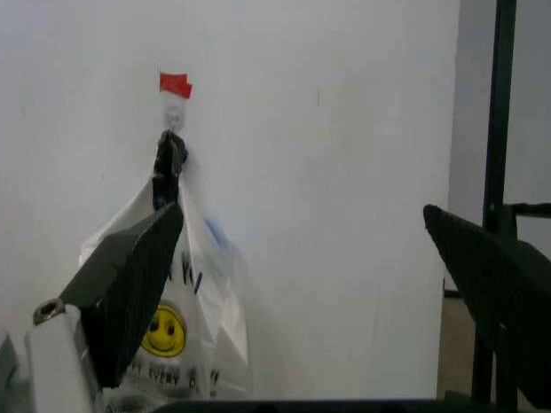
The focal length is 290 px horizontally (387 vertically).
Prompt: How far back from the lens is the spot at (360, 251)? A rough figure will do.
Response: around 517 millimeters

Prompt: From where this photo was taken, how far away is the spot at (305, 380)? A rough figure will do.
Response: around 516 millimeters

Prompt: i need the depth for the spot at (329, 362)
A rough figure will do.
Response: around 516 millimeters

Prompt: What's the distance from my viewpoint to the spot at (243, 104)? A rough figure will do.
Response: around 515 millimeters

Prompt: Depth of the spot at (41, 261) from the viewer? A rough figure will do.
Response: around 516 millimeters

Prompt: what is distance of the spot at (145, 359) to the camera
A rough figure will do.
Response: around 496 millimeters

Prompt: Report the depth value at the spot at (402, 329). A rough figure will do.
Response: around 518 millimeters

